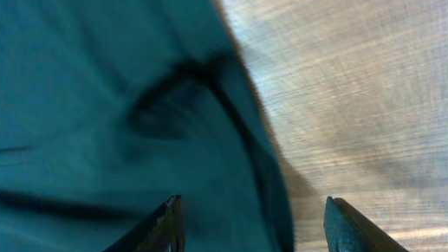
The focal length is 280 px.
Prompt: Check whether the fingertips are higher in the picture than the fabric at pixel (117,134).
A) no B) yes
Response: A) no

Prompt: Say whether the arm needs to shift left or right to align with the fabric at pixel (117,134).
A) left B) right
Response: A) left

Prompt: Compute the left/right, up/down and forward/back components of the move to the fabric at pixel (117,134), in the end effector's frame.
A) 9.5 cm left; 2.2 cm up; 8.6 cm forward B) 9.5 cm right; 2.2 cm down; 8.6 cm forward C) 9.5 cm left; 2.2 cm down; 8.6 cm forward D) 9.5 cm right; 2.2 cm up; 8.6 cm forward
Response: C) 9.5 cm left; 2.2 cm down; 8.6 cm forward

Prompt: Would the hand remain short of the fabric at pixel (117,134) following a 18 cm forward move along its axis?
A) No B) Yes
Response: A) No

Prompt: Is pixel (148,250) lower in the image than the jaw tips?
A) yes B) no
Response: A) yes

